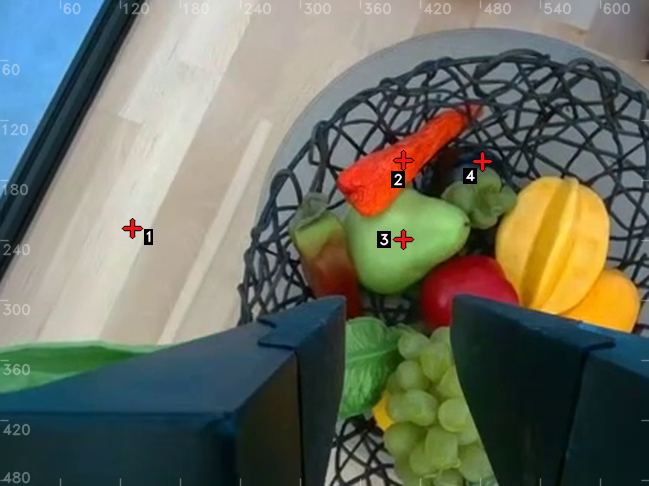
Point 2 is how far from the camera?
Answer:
Around 322 millimetres
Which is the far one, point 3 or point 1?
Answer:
Point 1
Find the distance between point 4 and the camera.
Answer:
Around 347 millimetres
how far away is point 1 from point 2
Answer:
Around 235 millimetres
